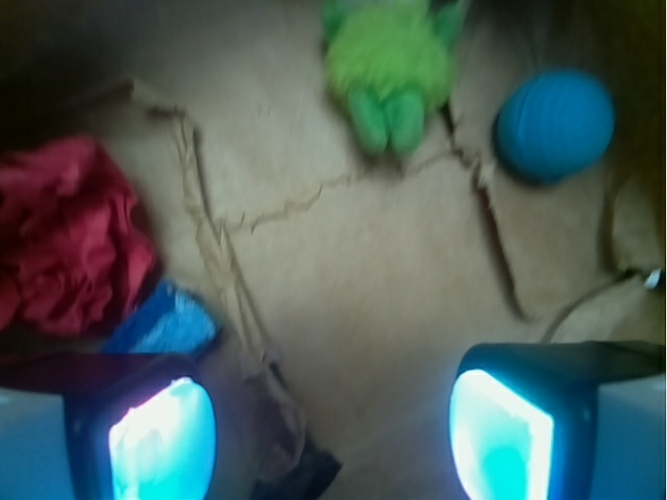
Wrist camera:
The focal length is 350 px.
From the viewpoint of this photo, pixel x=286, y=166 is 129 mm away.
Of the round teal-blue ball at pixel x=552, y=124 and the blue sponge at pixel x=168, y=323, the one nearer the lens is the blue sponge.
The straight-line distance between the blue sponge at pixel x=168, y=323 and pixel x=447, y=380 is 109 mm.
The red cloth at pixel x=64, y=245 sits 84 mm from the camera.
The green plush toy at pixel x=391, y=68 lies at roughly 108 mm from the camera.
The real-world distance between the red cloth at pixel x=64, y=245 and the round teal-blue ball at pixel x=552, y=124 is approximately 160 mm.
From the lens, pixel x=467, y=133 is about 140 mm away.
